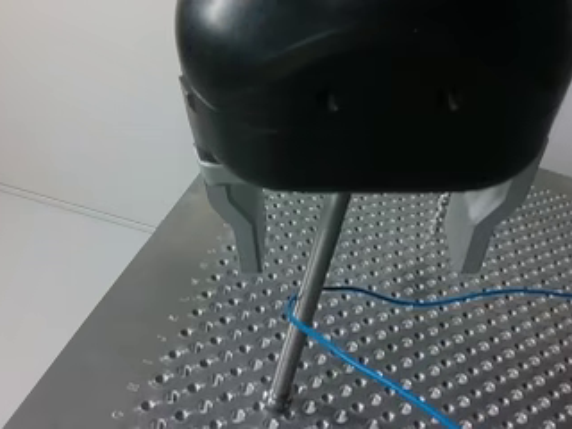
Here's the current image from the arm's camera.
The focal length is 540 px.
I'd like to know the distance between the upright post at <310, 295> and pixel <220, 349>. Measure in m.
0.106
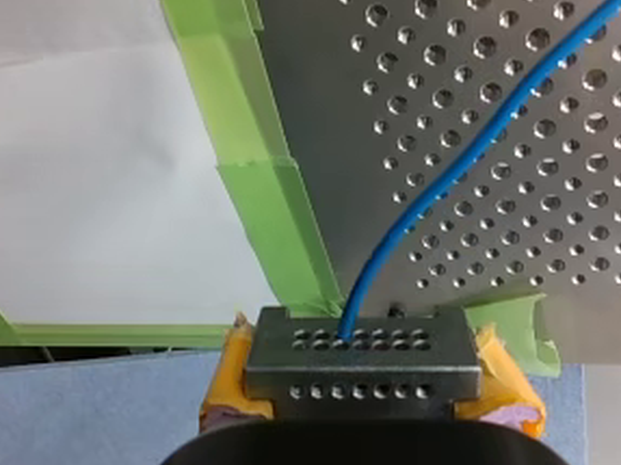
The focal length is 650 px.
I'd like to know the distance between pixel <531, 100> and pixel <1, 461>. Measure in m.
0.504
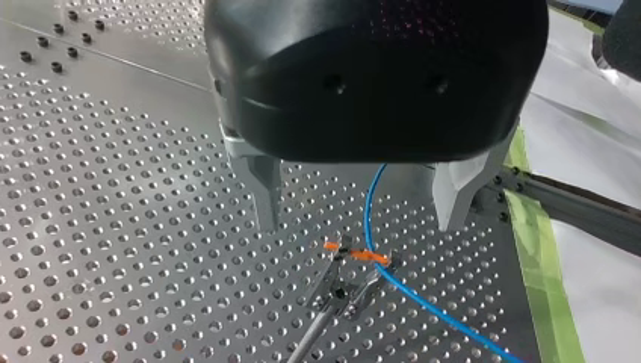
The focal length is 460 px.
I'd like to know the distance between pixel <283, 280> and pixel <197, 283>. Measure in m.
0.070
